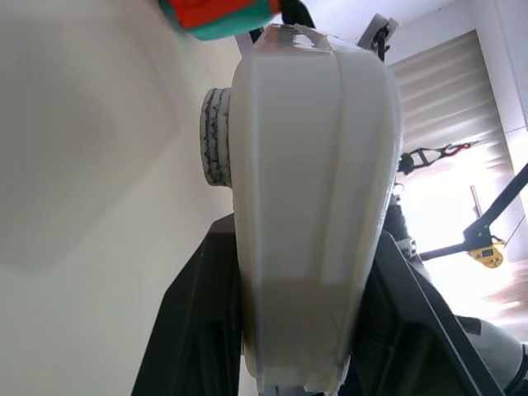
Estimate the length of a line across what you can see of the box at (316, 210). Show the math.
Actual size ≈ 2.6 cm
Edge pixels: (234, 206), (385, 214)
Size in the image = sqrt((385 - 234)^2 + (214 - 206)^2) = 151 px
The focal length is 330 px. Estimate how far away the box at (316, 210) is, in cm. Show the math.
Depth = focal length * actual size / size in the image = 330 * 2.6 / 151 = 5.7 cm
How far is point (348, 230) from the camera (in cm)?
5.6
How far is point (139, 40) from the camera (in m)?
0.229
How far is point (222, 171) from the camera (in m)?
0.064
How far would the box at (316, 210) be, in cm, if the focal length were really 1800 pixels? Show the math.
Depth = focal length * actual size / size in the image = 1800 * 2.6 / 151 = 31.0 cm
